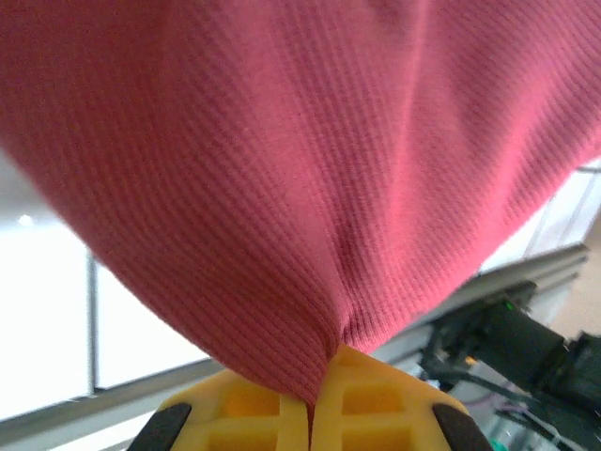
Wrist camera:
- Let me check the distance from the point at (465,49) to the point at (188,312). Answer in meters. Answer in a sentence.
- It's about 0.087 m.
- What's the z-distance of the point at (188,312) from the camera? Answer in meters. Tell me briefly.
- Depth: 0.066 m.
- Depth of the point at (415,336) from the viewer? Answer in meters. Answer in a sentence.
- The camera is 0.303 m from the point at (415,336).
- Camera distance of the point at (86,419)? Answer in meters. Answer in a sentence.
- The depth is 0.144 m.
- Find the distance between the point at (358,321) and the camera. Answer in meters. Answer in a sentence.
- Its depth is about 0.086 m.
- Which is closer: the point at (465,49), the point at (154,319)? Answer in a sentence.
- It looks like the point at (465,49) is nearer.
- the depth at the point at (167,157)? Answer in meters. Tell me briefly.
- Roughly 0.066 m from the viewpoint.
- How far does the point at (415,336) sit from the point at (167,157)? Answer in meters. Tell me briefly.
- Looks like 0.284 m.
